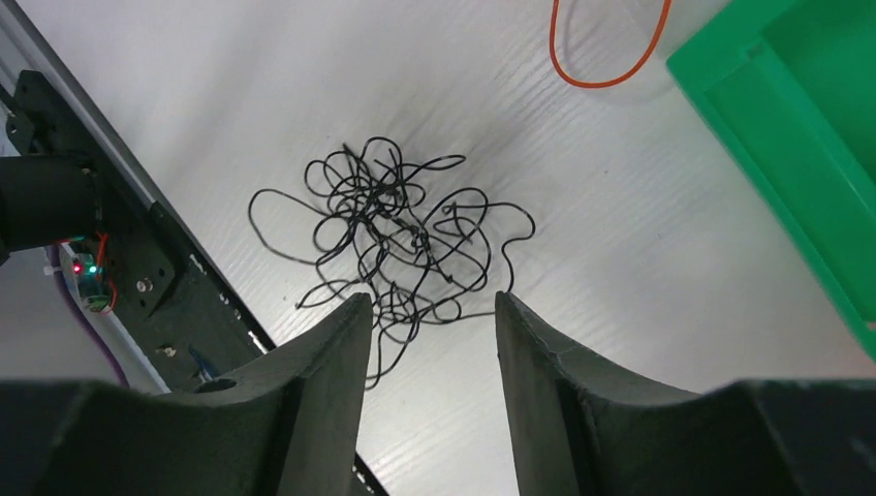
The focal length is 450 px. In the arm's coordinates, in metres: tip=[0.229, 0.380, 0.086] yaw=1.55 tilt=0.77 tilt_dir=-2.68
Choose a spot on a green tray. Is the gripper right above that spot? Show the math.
Green tray: pixel (774, 71)
Going straight down, the gripper lands at: (496, 253)
Offset right in the image ≈ 0.092 m
Offset up in the image ≈ 0.070 m
Image right, in the arm's axes = (cos(yaw), sin(yaw)) = (cos(1.55), sin(1.55)) = (0.021, 1.000)
Image up, in the arm's axes = (-sin(yaw), cos(yaw)) = (-1.000, 0.021)
Move = offset right × image right + offset up × image up = 0.092 × (0.021, 1.000) + 0.070 × (-1.000, 0.021) = (-0.068, 0.093) m
New position = tip + move = (0.229, 0.380) + (-0.068, 0.093) = (0.161, 0.473) m
Distance to move = √((-0.068)² + 0.093²) = 0.115 m
Lined up (within 0.02 m)? 0.115 ≥ 0.02, so no
